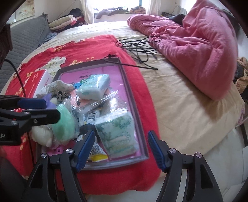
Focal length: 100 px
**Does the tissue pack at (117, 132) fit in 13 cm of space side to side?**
Yep

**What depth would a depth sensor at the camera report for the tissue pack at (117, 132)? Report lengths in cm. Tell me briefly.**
The tissue pack at (117, 132) lies at roughly 13.1 cm from the camera.

